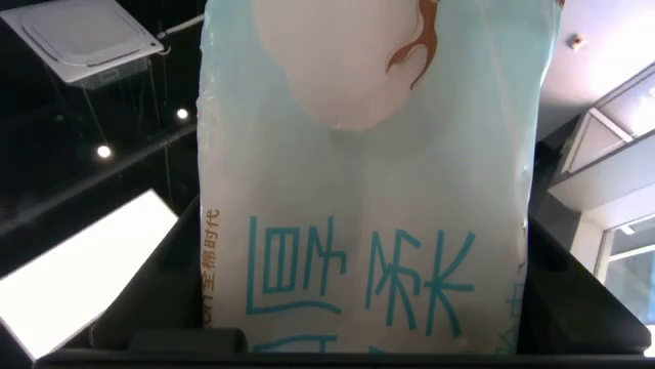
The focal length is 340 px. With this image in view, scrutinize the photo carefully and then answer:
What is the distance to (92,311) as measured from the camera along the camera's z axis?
1940 mm

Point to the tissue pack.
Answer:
(369,205)
